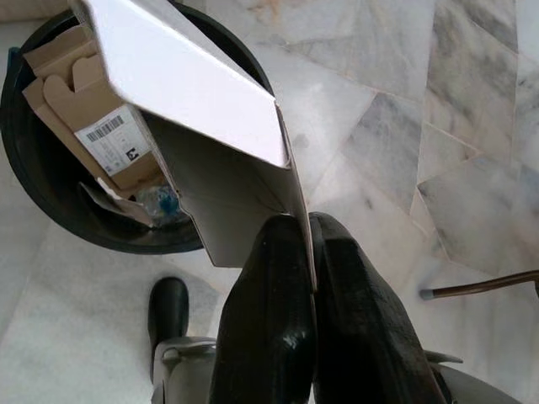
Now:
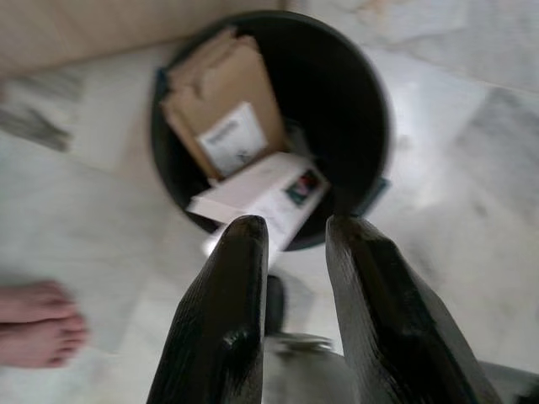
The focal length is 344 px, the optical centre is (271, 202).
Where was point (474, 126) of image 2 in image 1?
[362, 127]
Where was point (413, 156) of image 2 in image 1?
[309, 153]
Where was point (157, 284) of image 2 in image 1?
[37, 298]
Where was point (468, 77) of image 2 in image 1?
[356, 81]
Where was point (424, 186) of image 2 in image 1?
[319, 182]
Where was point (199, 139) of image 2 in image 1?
[77, 135]
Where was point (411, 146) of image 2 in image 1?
[307, 144]
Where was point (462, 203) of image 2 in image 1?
[353, 197]
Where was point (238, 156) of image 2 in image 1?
[128, 155]
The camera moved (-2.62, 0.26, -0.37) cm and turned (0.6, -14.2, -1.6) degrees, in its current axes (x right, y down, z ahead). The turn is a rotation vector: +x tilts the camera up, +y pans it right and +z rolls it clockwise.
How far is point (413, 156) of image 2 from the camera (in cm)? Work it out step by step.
Match in image 1: (309, 153)
Lens distortion: small
With the camera's turn undone = (309, 153) rotated by (-0.6, 14.2, 1.6) degrees = (401, 156)
Disparity in x = 401 − 413 = -12 px
Pixels from centre = 401 − 271 = 130 px
Depth = (focal length × move right − pixels from centre × move ahead) ÷ disparity = (344 × (-2.62) − 130 × (-0.37)) ÷ (-12) = (-901.28 − (-48.1)) ÷ (-12) = -853.18 ÷ (-12) = 71.1 cm
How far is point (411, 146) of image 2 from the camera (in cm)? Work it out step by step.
Match in image 1: (307, 144)
Lens distortion: small
With the camera's turn undone = (307, 144) rotated by (-0.6, 14.2, 1.6) degrees = (399, 147)
Disparity in x = 399 − 411 = -12 px
Pixels from centre = 399 − 271 = 128 px
Depth = (focal length × move right − pixels from centre × move ahead) ÷ disparity = (344 × (-2.62) − 128 × (-0.37)) ÷ (-12) = (-901.28 − (-47.36)) ÷ (-12) = -853.92 ÷ (-12) = 71.2 cm
